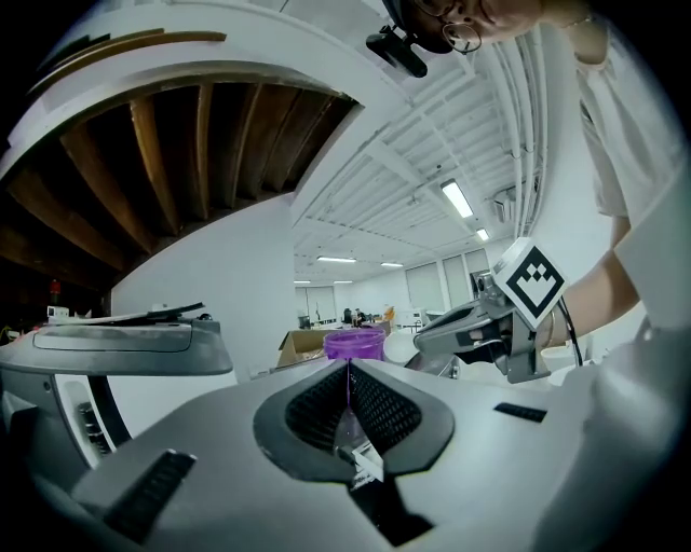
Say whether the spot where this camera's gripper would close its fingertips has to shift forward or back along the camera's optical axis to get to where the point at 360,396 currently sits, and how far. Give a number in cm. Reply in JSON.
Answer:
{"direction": "back", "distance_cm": 2.3}

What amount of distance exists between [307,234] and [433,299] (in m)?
3.953

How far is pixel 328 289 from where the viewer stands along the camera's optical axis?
5.012 m

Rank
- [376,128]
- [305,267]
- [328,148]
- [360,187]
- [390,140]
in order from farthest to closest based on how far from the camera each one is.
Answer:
[305,267]
[360,187]
[390,140]
[328,148]
[376,128]

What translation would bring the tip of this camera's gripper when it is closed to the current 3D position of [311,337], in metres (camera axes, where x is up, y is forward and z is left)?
(-0.439, 1.130, 0.280)

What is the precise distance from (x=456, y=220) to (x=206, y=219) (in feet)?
12.749

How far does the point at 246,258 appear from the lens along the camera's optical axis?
4.830 feet

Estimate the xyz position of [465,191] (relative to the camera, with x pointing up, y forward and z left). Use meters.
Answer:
(1.402, 2.132, -1.968)

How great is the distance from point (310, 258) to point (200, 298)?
309.2cm

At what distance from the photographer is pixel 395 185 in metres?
2.080

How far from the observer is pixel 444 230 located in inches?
136.99

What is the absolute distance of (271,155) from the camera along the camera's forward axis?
103.7 cm

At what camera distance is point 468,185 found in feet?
6.537

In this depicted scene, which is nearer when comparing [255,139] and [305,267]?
[255,139]

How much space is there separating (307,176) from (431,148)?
144.2 cm

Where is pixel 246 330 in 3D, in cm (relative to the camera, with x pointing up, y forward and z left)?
(-52.3, 139.6, 95.7)

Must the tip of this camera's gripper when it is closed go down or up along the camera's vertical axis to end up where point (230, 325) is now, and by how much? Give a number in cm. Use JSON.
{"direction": "down", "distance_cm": 39.8}

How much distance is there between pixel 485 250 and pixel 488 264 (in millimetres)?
429

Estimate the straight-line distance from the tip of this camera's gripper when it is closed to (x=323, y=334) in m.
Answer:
1.296

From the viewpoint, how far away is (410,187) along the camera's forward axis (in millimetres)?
2037

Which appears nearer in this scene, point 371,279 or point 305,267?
point 305,267

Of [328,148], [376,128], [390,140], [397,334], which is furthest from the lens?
[390,140]

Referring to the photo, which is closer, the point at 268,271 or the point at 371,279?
the point at 268,271

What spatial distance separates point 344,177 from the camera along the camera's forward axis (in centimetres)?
184.7

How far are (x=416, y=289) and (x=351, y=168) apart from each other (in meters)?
4.067

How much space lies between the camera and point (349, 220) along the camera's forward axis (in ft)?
9.615

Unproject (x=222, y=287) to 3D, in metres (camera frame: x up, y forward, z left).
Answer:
(-0.098, 1.288, 1.123)
